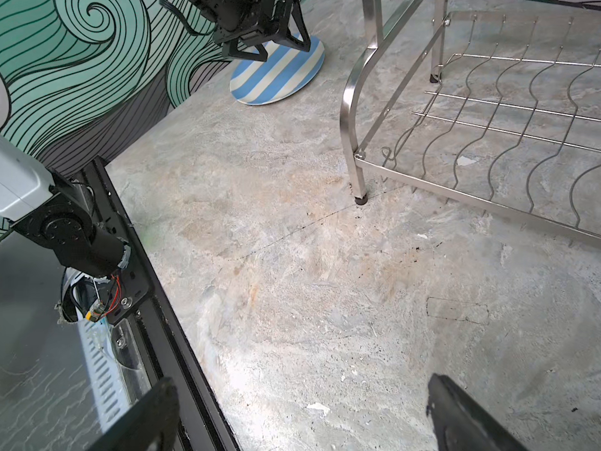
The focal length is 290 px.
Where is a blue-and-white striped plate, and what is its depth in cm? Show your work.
Pixel: (263, 83)
Endpoints: (236, 99), (319, 40)
Size in pixels = √((319 - 236)² + (99 - 40)²) = 102 px
Actual size ≈ 20.0 cm
Depth = focal length · actual size / size in pixels = 290 · 20.0 / 102 = 56.9 cm
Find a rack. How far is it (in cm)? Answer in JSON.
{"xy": [551, 131], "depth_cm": 34.4}
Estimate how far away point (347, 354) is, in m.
0.297
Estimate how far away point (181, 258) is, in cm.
42.8
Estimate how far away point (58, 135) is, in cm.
58.4
